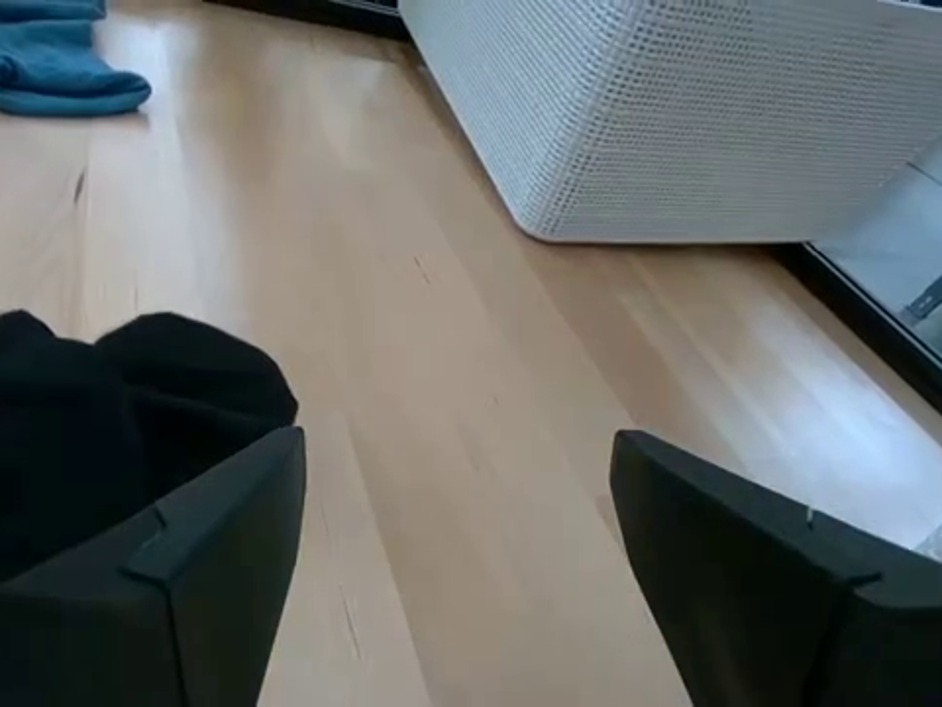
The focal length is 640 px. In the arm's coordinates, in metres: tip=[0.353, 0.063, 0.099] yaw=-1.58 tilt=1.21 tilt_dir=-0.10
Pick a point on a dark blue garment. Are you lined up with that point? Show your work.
Dark blue garment: at (38, 71)
Going straight down, the gripper lands at: (350, 705)
Error right in the picture ≈ -0.204 m
Error up in the picture ≈ 0.300 m
Picture right, in the arm's axes = (cos(yaw), sin(yaw)) = (cos(-1.58), sin(-1.58)) = (-0.009, -1.000)
Picture up, in the arm's axes = (-sin(yaw), cos(yaw)) = (1.000, -0.009)
Move = error right * picture right + error up * picture up = -0.204 * (-0.009, -1.000) + 0.300 * (1.000, -0.009) = (0.302, 0.201) m
Target = tip + move = (0.353, 0.063) + (0.302, 0.201) = (0.655, 0.264) m
Distance to move = sqrt(0.302^2 + 0.201^2) = 0.363 m
Lined up (within 0.02 m)? 0.363 >= 0.02, so no
